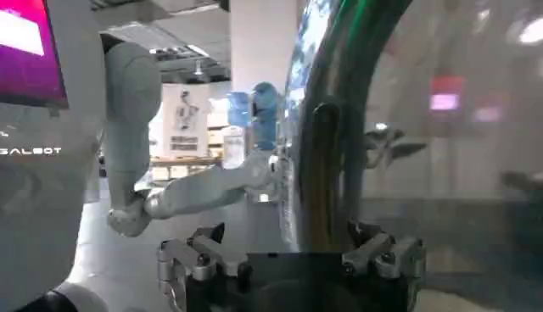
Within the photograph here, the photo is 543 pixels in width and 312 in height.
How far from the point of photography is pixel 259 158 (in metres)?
0.508

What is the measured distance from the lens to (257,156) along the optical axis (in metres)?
0.511

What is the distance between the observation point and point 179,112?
2707 mm
